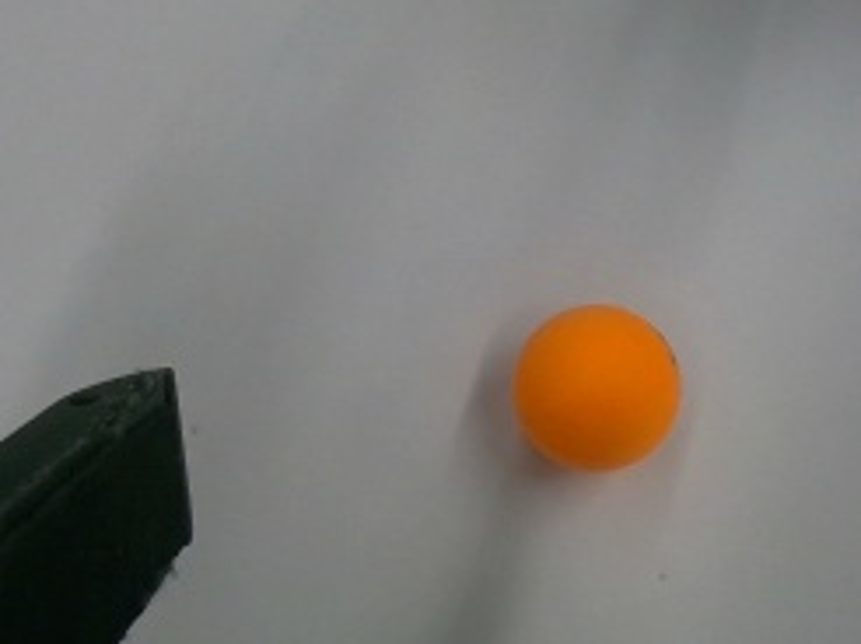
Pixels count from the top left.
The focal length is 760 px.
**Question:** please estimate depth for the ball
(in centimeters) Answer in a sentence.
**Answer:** The range from the camera to the ball is 17.1 centimetres.

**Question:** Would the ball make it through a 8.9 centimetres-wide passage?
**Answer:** yes

